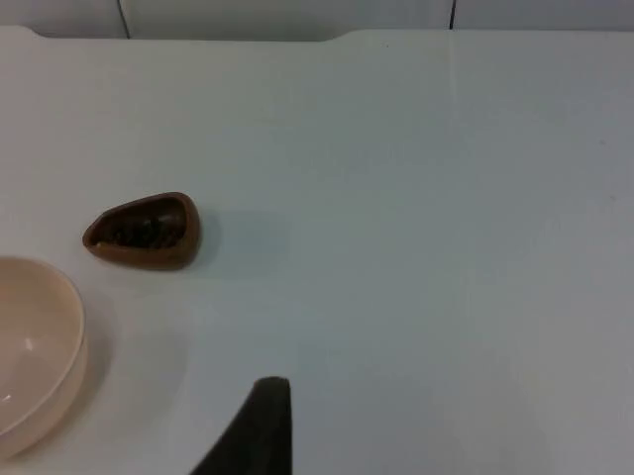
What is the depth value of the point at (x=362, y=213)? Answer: approximately 20.9 inches
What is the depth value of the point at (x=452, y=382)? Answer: approximately 16.6 inches
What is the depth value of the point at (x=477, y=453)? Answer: approximately 15.3 inches
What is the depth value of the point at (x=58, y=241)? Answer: approximately 20.7 inches
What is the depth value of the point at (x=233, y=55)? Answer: approximately 27.7 inches
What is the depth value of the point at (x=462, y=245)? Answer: approximately 19.8 inches
